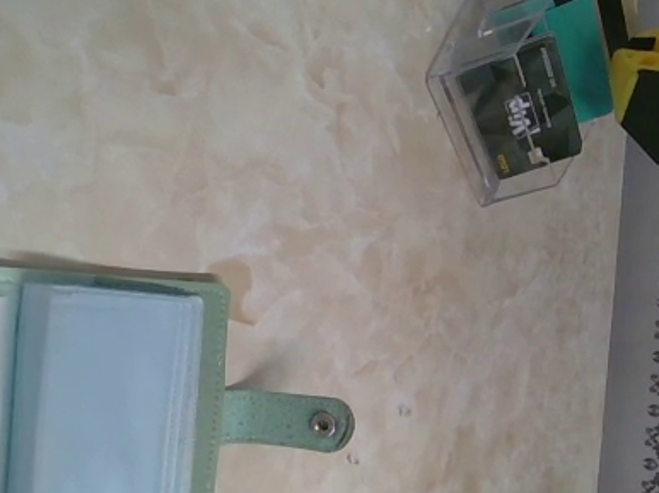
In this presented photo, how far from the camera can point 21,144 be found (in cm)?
19.3

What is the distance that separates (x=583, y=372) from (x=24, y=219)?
0.58 meters

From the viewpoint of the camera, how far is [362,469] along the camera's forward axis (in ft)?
1.12

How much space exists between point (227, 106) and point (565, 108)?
22.7 centimetres

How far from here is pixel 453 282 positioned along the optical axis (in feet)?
1.36

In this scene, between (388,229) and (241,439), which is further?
(388,229)

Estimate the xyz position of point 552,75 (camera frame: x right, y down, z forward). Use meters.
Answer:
(0.125, -0.096, 0.385)

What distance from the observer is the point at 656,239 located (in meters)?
0.74

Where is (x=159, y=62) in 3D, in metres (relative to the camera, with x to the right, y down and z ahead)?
(-0.058, -0.062, 0.232)

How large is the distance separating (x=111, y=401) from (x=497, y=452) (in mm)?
350

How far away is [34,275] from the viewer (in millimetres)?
195

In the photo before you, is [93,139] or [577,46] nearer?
[93,139]

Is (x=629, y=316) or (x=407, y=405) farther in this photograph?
(x=629, y=316)

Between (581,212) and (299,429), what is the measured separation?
0.44 metres

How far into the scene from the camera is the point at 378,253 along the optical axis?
0.35 meters

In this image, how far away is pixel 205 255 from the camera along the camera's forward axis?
0.822 ft

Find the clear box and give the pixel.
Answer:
(514, 89)

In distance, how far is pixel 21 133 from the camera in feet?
0.63
